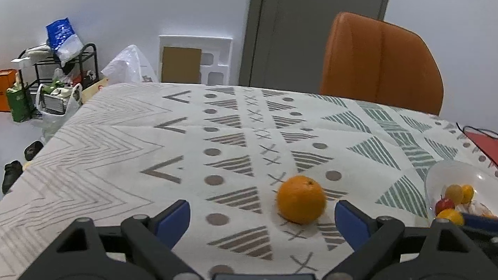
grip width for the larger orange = 4.4 centimeters
